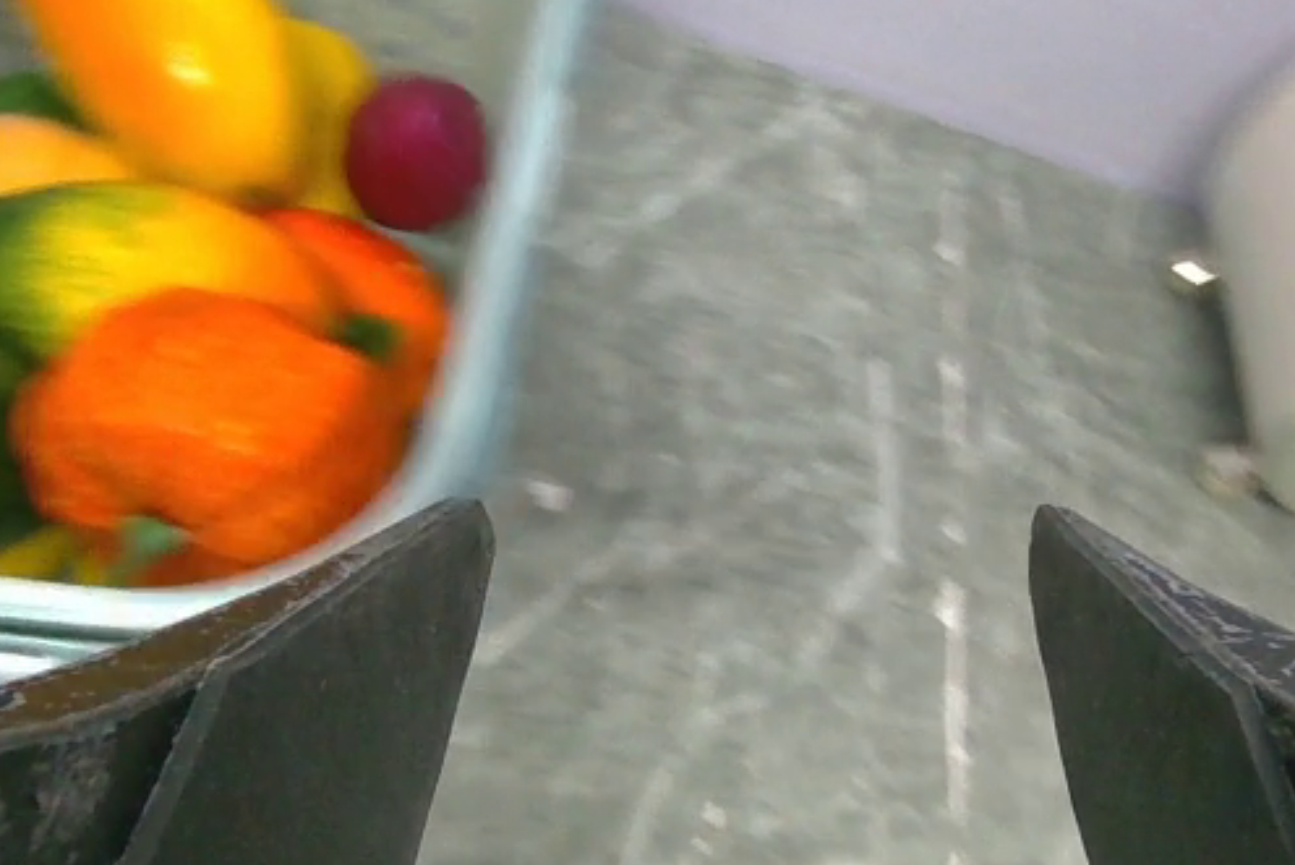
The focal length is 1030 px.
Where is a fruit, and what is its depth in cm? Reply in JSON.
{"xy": [419, 124], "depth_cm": 34.9}
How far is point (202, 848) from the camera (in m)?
0.081
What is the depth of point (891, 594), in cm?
43.8
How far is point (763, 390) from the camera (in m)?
0.459
